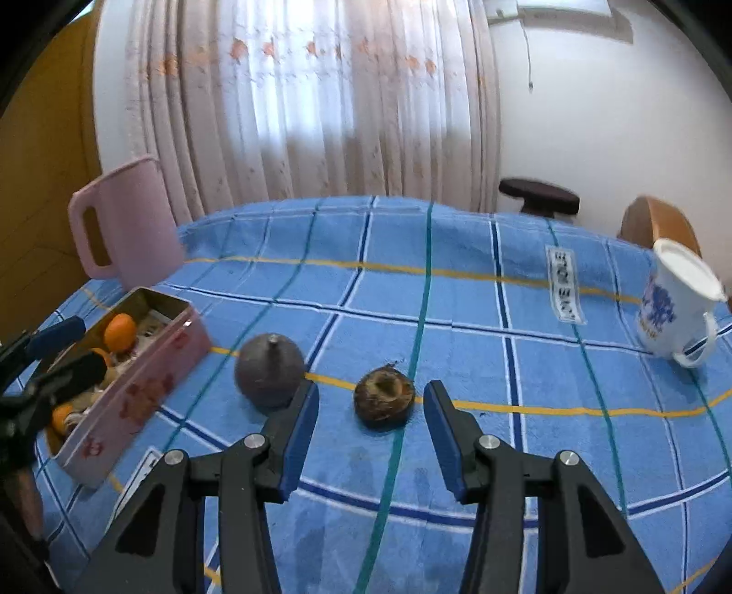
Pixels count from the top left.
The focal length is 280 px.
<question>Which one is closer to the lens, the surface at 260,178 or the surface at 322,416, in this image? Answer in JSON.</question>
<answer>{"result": "surface at 322,416"}</answer>
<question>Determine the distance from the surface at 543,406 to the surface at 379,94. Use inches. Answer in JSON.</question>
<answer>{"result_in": 58.3}</answer>
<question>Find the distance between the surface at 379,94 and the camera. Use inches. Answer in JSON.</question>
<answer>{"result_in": 42.5}</answer>
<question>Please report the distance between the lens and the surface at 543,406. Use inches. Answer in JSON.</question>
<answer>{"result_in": 6.2}</answer>
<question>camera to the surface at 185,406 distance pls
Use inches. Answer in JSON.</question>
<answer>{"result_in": 7.1}</answer>
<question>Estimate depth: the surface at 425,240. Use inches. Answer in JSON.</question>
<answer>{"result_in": 12.0}</answer>
